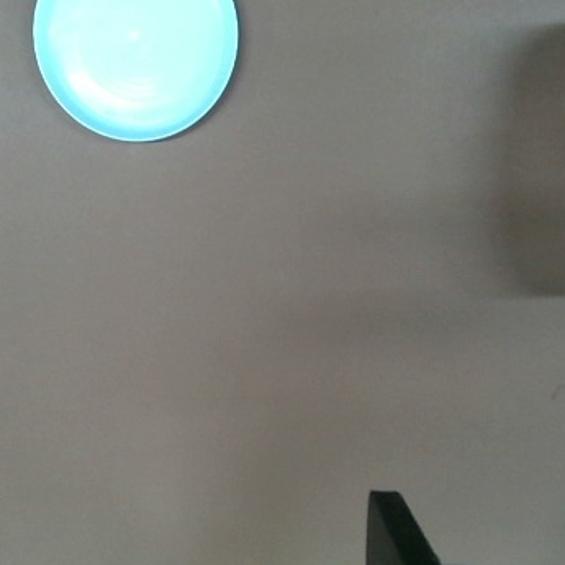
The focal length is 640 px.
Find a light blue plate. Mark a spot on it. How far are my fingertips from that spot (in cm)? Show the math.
Where the fingertips would meet: pixel (179, 527), depth ≈ 16.4 cm
Light blue plate: pixel (136, 33), depth ≈ 58.2 cm
Forward = object depth - fingertip depth = 58.2 - 16.4 = 41.8 cm
Right of the fingertips ≈ -6.6 cm
Down from the fingertips ≈ -29.5 cm
Total distance = sqrt(forward^2 + right^2 + down^2) = sqrt(41.8^2 + (-6.6)^2 + (-29.5)^2) = 51.6 cm
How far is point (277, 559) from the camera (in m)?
0.704
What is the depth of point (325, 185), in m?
0.613
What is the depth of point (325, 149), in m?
0.606
